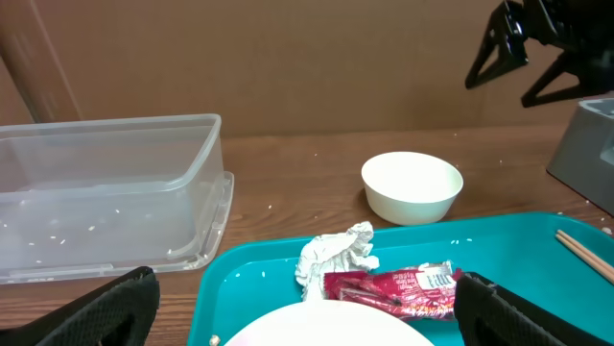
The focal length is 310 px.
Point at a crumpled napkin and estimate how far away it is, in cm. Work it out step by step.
Position in the image: (336, 255)
Edges: (295, 274), (370, 251)
Apparent span = sqrt((370 - 295)^2 + (274 - 251)^2) = 78 px
Actual span: about 7.6 cm
Depth = focal length * actual span / apparent span = 310 * 7.6 / 78 = 30.2 cm
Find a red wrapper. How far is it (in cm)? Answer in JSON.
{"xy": [393, 286], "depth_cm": 27.6}
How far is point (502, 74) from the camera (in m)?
0.29
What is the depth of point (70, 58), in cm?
54.1
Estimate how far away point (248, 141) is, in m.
0.60
